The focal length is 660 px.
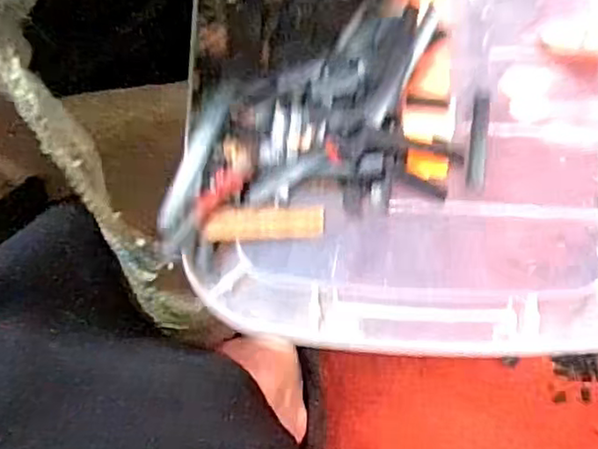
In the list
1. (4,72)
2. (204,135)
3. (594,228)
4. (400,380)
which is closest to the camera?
(4,72)

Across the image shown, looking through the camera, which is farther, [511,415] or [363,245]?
[511,415]

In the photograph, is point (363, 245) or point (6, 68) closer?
point (6, 68)

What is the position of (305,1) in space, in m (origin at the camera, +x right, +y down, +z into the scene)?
(0.003, -0.111, 0.327)

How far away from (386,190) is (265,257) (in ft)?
0.222

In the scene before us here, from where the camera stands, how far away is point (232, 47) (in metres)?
0.322

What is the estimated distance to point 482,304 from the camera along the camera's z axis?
1.077 feet

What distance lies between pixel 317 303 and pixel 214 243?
58mm

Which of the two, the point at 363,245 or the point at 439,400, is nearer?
the point at 363,245

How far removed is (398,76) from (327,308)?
0.117m

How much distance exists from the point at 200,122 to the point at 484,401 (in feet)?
1.534

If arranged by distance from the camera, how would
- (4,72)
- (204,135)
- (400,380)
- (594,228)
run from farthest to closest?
(400,380)
(594,228)
(204,135)
(4,72)

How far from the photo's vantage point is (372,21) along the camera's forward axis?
0.324 m

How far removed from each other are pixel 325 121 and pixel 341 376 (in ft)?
1.245

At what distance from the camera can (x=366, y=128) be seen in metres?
0.315

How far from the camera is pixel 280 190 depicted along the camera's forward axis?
1.036 ft

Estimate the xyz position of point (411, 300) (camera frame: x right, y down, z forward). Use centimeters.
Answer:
(5.4, 3.7, 32.3)

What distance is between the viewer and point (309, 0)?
32.7cm

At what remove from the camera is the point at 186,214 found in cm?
30.0

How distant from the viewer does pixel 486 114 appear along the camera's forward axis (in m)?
0.340

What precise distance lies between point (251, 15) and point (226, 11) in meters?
0.012

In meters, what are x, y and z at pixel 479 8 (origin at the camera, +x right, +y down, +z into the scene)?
(0.101, -0.121, 0.374)

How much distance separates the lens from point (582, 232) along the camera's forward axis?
1.117 ft
